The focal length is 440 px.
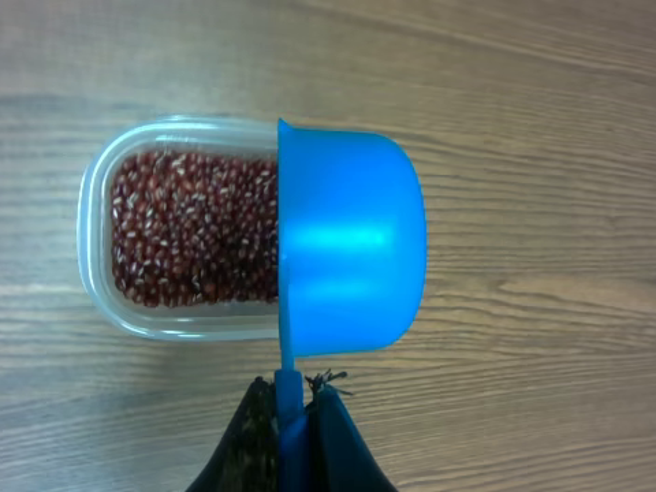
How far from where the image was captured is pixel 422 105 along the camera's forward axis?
36.2cm

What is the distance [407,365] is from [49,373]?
0.855ft

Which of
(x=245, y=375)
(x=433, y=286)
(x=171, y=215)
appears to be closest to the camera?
(x=171, y=215)

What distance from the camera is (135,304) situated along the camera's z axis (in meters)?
0.238

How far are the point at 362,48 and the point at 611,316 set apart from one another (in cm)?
35.7

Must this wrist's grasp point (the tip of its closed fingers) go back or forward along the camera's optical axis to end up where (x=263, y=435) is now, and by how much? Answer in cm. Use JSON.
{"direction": "back", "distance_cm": 2.8}

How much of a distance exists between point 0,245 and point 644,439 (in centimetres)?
61.0

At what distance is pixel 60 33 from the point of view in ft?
0.861

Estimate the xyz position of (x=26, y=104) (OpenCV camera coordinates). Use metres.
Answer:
(-0.183, -0.086, 0.257)

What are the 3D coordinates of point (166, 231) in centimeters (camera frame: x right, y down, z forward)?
(-9.4, -0.8, 25.2)

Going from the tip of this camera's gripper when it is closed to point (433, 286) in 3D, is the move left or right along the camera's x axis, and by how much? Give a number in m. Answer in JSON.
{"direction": "right", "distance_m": 0.093}

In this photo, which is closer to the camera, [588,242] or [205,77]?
[205,77]

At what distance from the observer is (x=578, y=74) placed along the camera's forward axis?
426 millimetres

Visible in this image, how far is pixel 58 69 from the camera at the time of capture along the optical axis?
0.862 feet

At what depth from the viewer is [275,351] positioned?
324 mm

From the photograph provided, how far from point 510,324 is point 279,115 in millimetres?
273

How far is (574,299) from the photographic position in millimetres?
435

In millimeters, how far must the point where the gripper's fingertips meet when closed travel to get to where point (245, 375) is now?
236

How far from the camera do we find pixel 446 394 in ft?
1.259

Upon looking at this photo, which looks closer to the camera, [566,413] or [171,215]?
[171,215]

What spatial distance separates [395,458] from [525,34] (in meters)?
0.384

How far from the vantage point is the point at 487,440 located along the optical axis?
1.319 ft

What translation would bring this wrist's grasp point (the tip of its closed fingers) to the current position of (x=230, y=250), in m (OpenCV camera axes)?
(-0.056, -0.031, 0.182)

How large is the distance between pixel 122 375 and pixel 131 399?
18 mm

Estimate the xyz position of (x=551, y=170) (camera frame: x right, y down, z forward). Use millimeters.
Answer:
(206, -70, 417)

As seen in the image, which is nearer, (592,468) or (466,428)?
(466,428)

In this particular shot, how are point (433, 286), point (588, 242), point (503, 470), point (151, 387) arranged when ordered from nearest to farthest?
1. point (151, 387)
2. point (433, 286)
3. point (503, 470)
4. point (588, 242)
